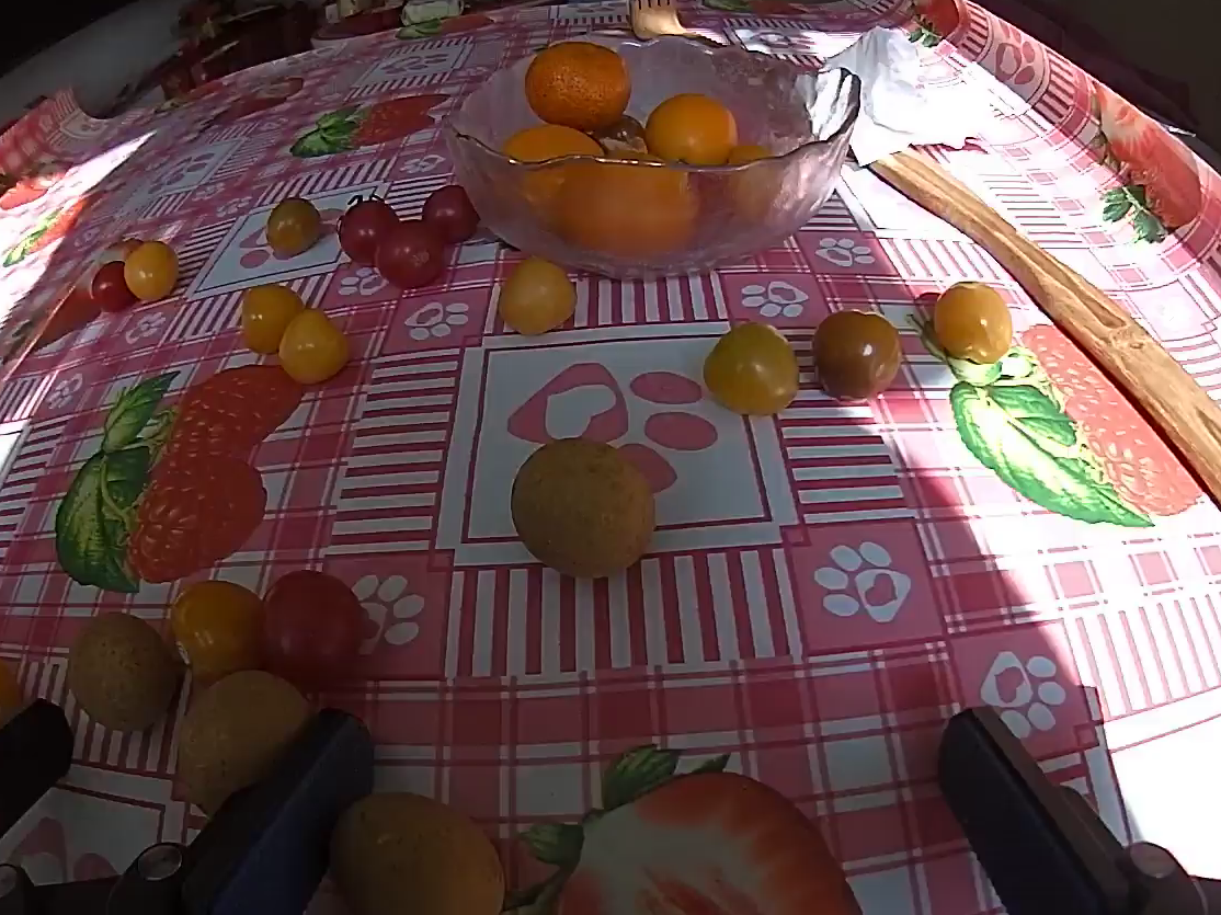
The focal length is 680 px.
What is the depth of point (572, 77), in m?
0.186
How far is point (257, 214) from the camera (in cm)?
23.7
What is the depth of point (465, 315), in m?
0.182
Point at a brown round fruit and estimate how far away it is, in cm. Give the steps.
Position in the image: (581, 502)
Edges: (512, 509), (653, 509)
Size in pixels = 653 - 512 = 141 px
True size ~ 2.6 cm
Distance = focal length * true size / size in pixels = 680 * 2.6 / 141 = 12.5 cm
